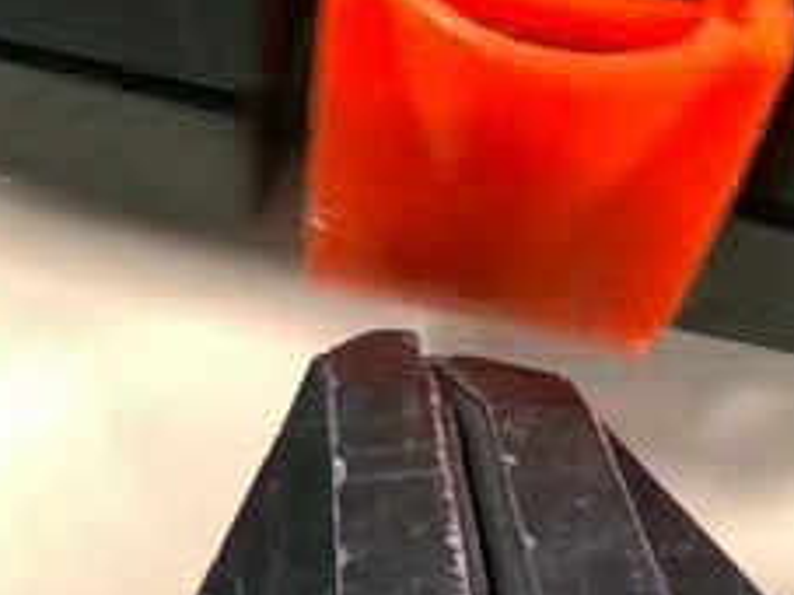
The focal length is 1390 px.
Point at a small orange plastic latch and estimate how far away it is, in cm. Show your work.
Position in the image: (540, 148)
Endpoints: (315, 65), (755, 148)
Span in pixels = √((755 - 315)² + (148 - 65)²) = 448 px
True span ≈ 2.7 cm
Depth = focal length × true span / span in pixels = 1390 × 2.7 / 448 = 8.4 cm
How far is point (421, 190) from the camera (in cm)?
8.8
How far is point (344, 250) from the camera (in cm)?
9.4
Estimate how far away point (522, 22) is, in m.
0.083
